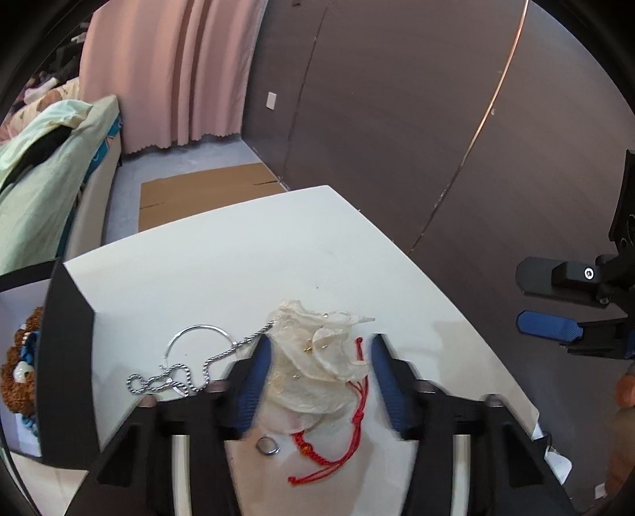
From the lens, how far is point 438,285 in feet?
1.879

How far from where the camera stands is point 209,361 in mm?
131

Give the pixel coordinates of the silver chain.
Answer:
(187, 371)

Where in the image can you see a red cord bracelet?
[337,445]

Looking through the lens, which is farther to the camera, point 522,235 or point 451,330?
point 522,235

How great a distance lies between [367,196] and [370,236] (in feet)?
1.659

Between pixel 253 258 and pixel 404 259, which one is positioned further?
pixel 404 259

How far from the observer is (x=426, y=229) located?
1.844 feet

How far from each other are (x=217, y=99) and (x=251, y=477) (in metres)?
1.591

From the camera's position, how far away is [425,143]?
1.581 ft

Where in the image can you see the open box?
(68, 357)

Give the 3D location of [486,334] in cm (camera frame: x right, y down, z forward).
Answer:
(40.2, 14.1, 47.8)

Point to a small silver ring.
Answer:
(268, 445)

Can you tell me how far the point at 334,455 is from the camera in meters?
0.111

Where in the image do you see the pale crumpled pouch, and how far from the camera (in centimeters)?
[318,365], 12.0 centimeters

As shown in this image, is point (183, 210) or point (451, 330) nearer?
point (451, 330)

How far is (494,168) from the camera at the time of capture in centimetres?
36.7

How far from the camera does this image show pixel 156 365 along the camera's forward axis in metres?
0.118

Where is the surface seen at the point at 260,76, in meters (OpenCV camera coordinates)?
(-0.325, -1.111, 0.990)

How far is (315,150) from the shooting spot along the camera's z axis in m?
0.832

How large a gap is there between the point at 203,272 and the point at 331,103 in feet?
2.587

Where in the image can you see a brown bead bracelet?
(20, 369)

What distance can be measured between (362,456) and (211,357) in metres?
0.108
